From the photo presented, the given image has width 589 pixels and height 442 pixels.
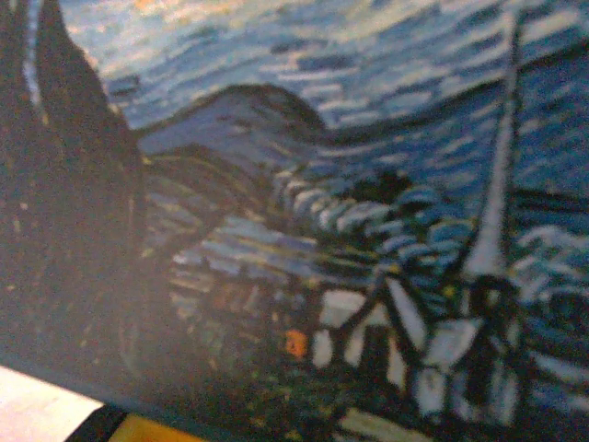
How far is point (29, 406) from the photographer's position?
0.22 meters
